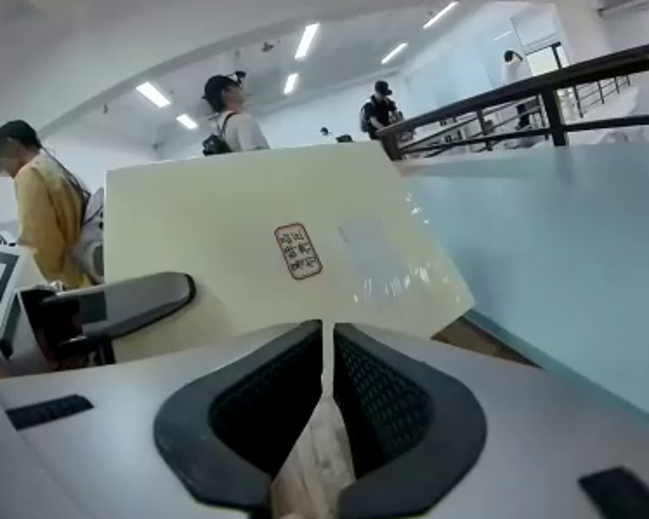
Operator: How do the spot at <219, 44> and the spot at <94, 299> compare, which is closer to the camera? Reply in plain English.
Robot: The spot at <94, 299> is the nearer one.
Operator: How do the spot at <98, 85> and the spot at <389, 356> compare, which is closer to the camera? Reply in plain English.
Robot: The spot at <389, 356> is the nearer one.
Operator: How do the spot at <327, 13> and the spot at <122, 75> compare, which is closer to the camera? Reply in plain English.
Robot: The spot at <122, 75> is the nearer one.
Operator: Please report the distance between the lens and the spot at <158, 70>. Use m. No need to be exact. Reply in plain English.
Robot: Estimated at 1.5 metres.
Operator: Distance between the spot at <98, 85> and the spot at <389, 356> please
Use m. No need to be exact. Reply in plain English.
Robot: I'd say 2.5 metres.
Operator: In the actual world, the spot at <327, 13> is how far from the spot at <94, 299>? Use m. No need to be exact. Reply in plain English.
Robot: Looks like 2.5 metres.
